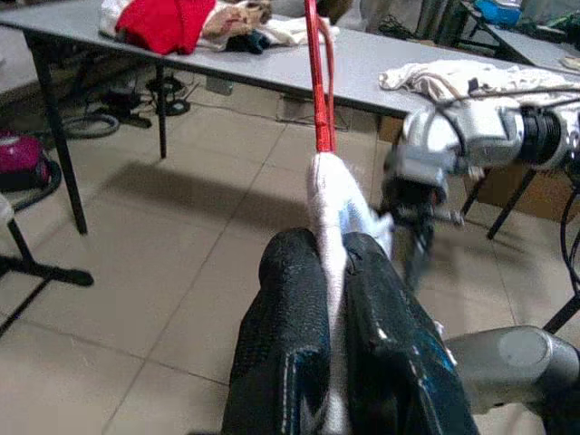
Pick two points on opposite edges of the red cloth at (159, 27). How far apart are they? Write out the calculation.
Actual size ≈ 18.7 cm
Opposite edges: (116, 27), (202, 27)
Apparent size = 202 − 116 = 86 px
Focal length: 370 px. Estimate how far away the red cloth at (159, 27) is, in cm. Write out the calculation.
Distance from the camera = focal length × actual size ÷ apparent size = 370 × 18.7 ÷ 86 = 80.5 cm
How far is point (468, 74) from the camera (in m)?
0.88
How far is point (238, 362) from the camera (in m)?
0.07
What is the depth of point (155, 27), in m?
0.82
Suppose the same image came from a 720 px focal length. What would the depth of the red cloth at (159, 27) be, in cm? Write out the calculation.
Distance from the camera = focal length × actual size ÷ apparent size = 720 × 18.7 ÷ 86 = 156.6 cm
